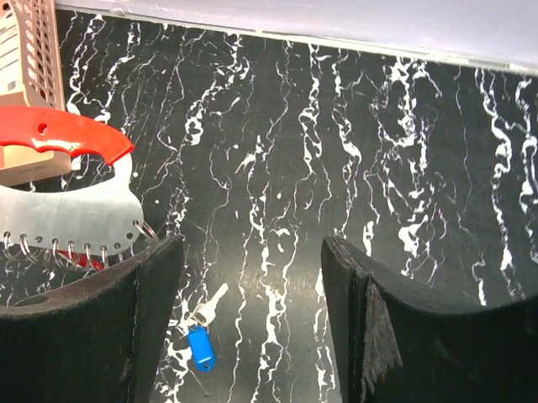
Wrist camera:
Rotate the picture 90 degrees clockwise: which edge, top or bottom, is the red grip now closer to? Top.
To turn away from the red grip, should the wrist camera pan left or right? Right.
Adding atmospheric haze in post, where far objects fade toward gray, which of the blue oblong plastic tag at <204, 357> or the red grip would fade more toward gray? The blue oblong plastic tag.
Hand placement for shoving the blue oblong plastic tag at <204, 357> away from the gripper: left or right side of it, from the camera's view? Right.
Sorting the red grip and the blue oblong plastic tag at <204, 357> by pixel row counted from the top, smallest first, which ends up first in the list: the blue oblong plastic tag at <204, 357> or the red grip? The red grip.
